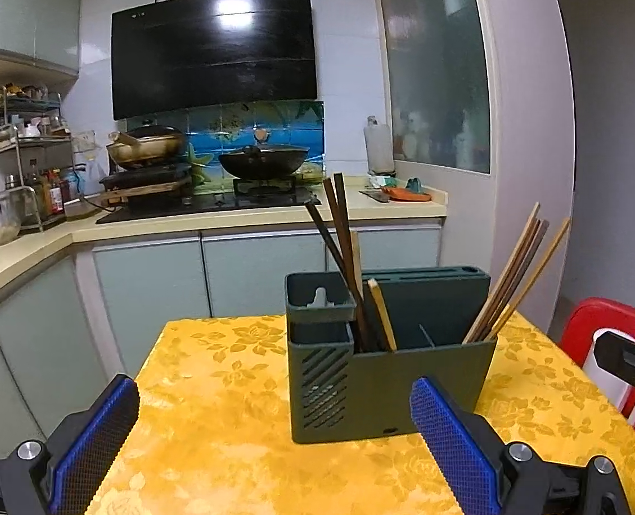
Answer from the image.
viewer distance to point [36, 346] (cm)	66
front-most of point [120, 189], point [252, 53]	point [120, 189]
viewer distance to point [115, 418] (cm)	8
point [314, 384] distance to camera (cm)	30
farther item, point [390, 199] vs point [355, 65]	point [355, 65]
